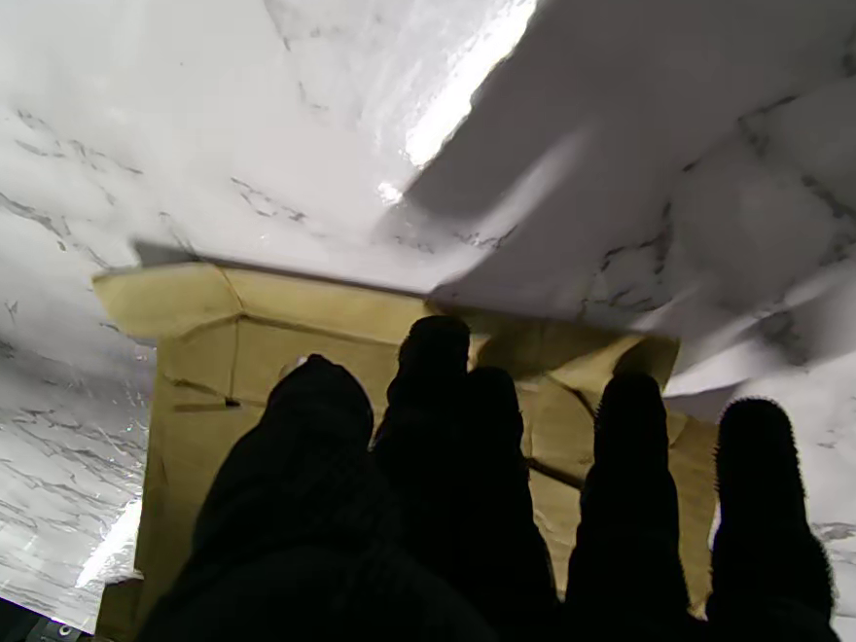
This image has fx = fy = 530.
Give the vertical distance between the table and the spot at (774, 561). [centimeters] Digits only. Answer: 6.5
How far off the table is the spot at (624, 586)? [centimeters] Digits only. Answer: 7.3
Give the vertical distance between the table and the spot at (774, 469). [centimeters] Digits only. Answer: 4.5
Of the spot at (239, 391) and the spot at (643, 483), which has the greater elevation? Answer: spot at (643, 483)
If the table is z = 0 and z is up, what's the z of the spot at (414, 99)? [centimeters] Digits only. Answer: 0.0
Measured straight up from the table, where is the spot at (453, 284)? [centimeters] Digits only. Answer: 0.0
